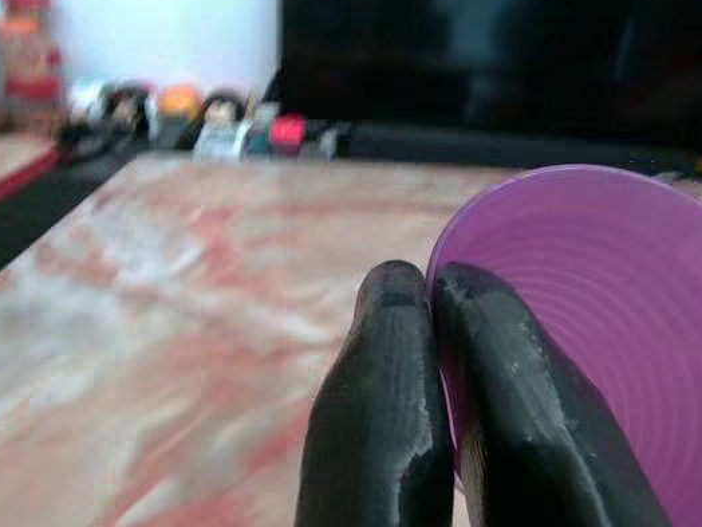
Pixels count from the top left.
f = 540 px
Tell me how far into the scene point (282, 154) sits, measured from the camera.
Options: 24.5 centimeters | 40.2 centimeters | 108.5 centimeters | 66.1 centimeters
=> 108.5 centimeters
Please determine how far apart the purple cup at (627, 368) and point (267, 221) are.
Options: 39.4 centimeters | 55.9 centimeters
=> 39.4 centimeters
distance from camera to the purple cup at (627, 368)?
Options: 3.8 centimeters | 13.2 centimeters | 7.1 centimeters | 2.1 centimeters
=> 13.2 centimeters
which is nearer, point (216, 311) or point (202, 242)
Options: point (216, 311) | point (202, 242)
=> point (216, 311)
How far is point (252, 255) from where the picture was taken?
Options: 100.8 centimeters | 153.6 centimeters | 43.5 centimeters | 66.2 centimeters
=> 43.5 centimeters
